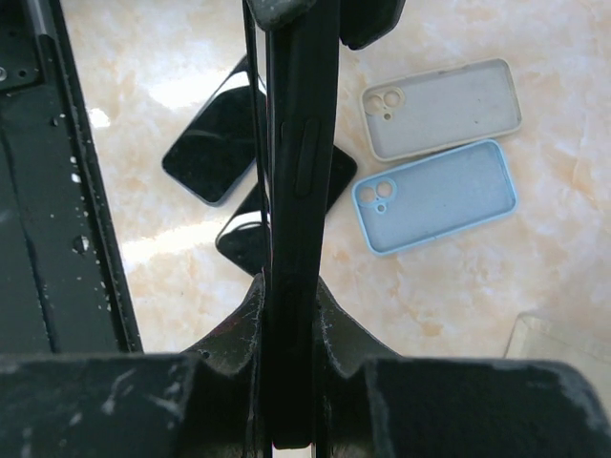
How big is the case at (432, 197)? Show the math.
Physical size ≈ 15.2 cm
Edge pixels: (360, 221), (508, 172)
Apparent size = √((508 − 360)² + (221 − 172)²) = 156 px
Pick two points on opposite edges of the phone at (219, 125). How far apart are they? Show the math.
Physical size ≈ 6.7 cm
Edge pixels: (200, 110), (255, 154)
Apparent size = √((255 − 200)² + (154 − 110)²) = 70 px
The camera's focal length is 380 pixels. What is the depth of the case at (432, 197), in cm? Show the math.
Distance from the camera = focal length × physical size / apparent size = 380 × 15.2 / 156 = 37.0 cm
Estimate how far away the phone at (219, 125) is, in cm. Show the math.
Distance from the camera = focal length × physical size / apparent size = 380 × 6.7 / 70 = 36.4 cm
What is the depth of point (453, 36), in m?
0.367
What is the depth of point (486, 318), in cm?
36.3
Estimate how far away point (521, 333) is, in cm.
35.6
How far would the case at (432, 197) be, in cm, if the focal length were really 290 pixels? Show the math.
Distance from the camera = focal length × physical size / apparent size = 290 × 15.2 / 156 = 28.3 cm
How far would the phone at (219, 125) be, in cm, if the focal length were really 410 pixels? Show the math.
Distance from the camera = focal length × physical size / apparent size = 410 × 6.7 / 70 = 39.2 cm
